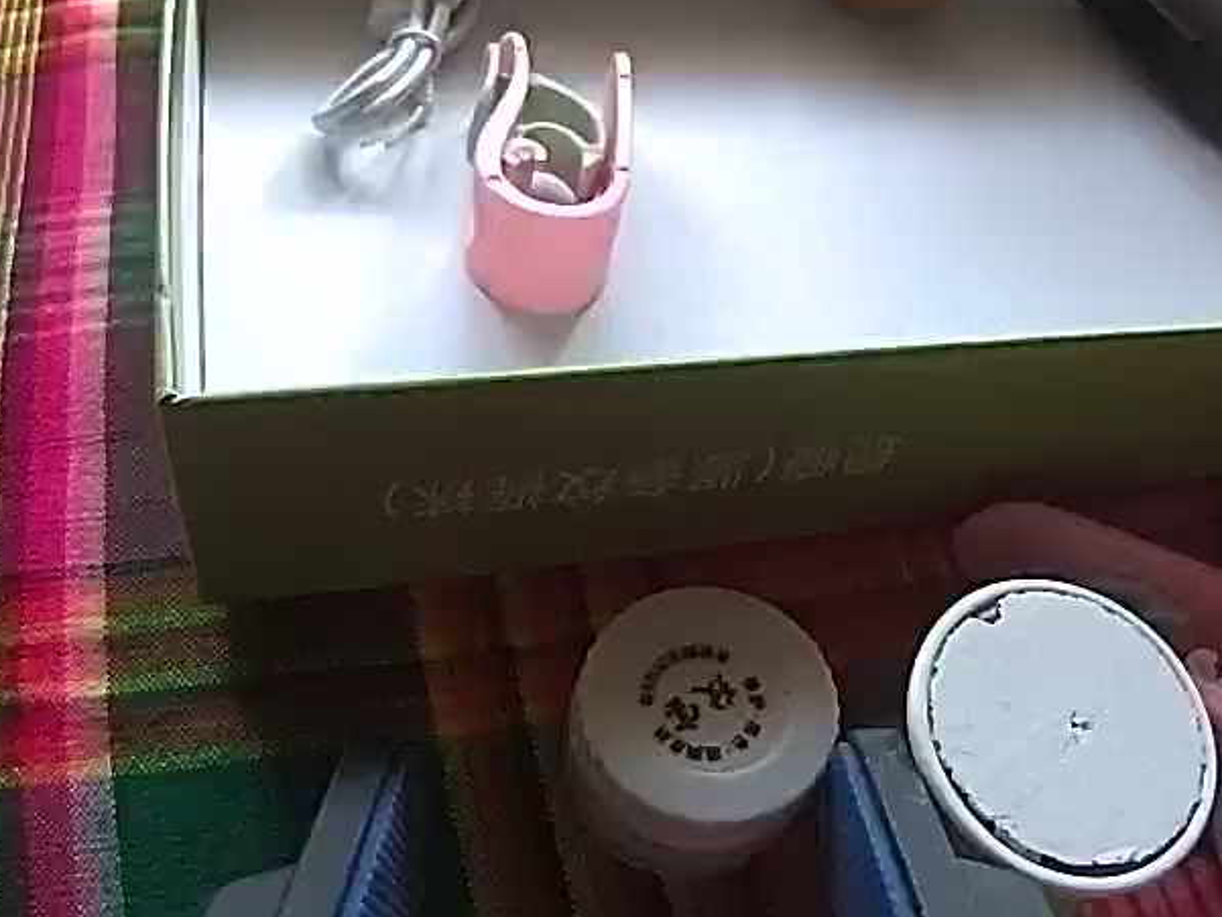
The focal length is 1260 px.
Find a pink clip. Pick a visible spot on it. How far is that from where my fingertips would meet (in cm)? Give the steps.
Where the fingertips would meet: pixel (618, 773), depth ≈ 13.1 cm
Pink clip: pixel (545, 151), depth ≈ 17.0 cm
Forward = object depth - fingertip depth = 17.0 - 13.1 = 3.9 cm
Right of the fingertips ≈ -1.0 cm
Down from the fingertips ≈ -7.6 cm
Distance = sqrt(forward^2 + right^2 + down^2) = sqrt(3.9^2 + (-1.0)^2 + (-7.6)^2) = 8.6 cm
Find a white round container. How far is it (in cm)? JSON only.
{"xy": [1054, 720], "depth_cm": 11.2}
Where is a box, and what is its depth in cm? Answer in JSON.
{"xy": [930, 263], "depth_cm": 19.4}
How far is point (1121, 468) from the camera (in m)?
0.16
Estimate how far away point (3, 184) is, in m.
0.18
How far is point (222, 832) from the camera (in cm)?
12.5
